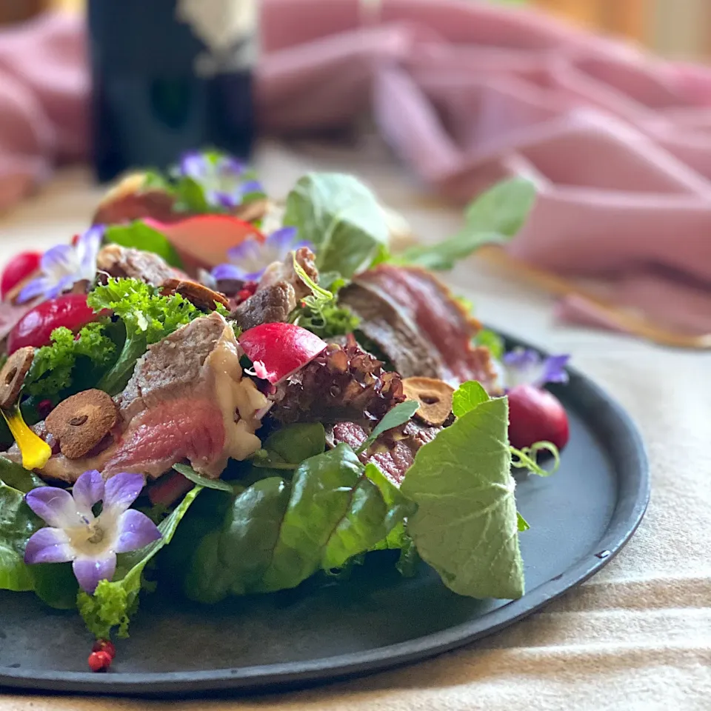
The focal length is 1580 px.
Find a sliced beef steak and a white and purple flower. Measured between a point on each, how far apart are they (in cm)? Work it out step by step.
Sliced beef steak: pixel (180, 409), depth ~ 47.8 cm
White and purple flower: pixel (89, 526), depth ~ 46.7 cm
Difference in the image plane ~ 4.3 cm
Depth difference = 47.8 - 46.7 = 1.1 cm
Straight-line distance = sqrt(difference in the image plane**2 + depth difference**2) = sqrt(4.3**2 + 1.1**2) = 4.4 cm
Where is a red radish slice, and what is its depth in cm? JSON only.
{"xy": [206, 237], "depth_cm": 58.5}
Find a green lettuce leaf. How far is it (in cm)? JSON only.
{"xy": [294, 529], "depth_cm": 46.3}
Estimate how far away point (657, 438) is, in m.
0.615
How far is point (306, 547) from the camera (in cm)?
46.3
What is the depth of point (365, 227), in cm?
59.0
